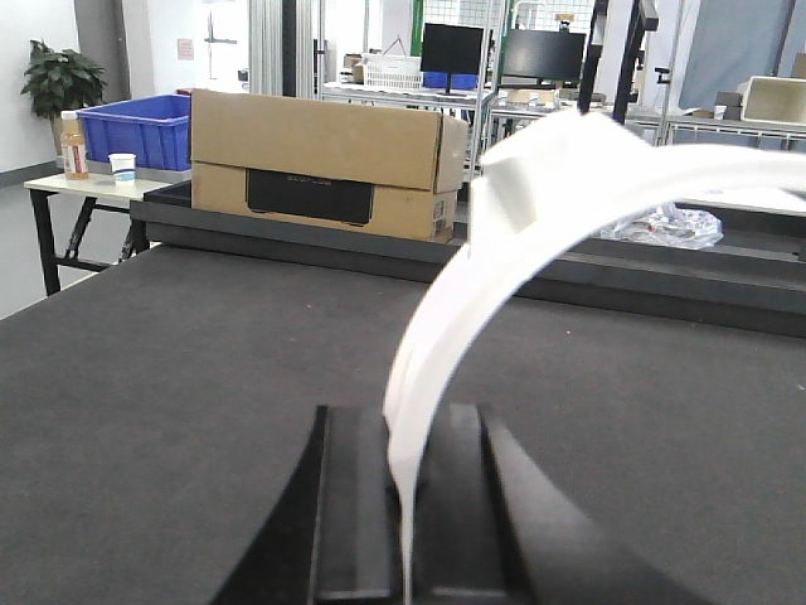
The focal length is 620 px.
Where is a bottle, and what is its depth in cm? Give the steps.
Pixel: (73, 150)
Edge pixels: (69, 111), (77, 178)
Size in pixels = √((77 − 69)² + (178 − 111)²) = 67 px
Actual size ≈ 18.4 cm
Depth = focal length × actual size / size in pixels = 620 × 18.4 / 67 = 170.3 cm
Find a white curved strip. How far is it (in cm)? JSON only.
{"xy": [538, 219], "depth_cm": 10.1}
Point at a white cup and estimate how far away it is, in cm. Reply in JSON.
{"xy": [121, 163], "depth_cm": 172.3}
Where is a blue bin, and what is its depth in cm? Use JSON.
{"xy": [144, 126], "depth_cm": 177.6}
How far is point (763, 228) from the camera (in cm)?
178.3
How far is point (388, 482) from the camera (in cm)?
9.1
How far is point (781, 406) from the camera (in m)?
0.777
